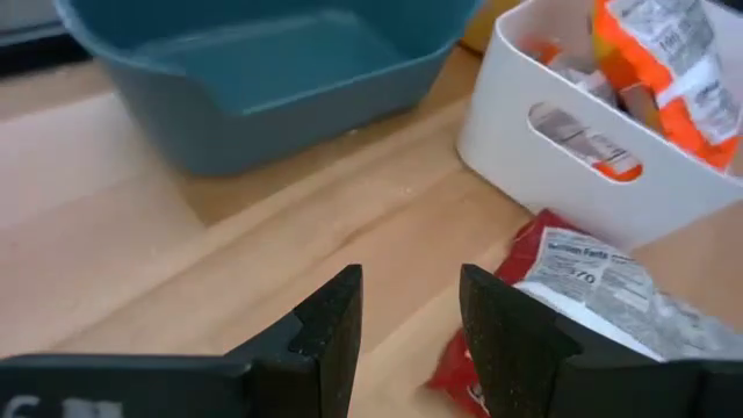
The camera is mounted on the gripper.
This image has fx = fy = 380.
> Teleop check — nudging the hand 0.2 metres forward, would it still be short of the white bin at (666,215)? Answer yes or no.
No
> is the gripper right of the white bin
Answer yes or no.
No
